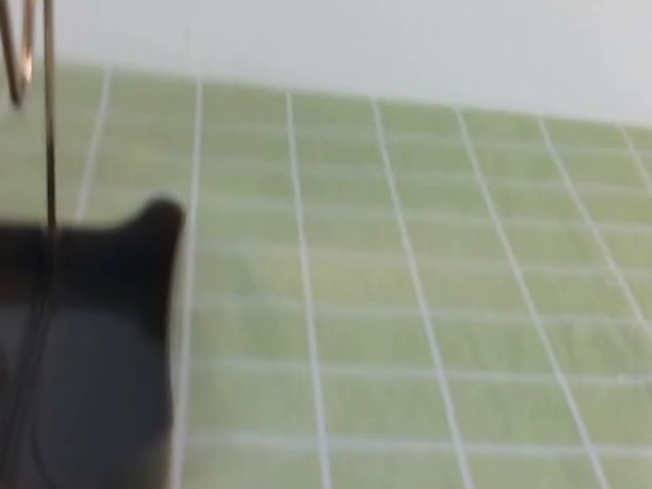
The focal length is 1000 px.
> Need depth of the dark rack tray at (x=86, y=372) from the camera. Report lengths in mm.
~343mm
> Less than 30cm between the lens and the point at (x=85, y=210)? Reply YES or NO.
NO
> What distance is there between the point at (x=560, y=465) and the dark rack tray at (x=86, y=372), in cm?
~17cm
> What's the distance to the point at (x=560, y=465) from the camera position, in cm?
~34cm
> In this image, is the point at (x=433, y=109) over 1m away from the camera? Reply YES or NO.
NO
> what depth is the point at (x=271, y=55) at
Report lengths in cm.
~55cm
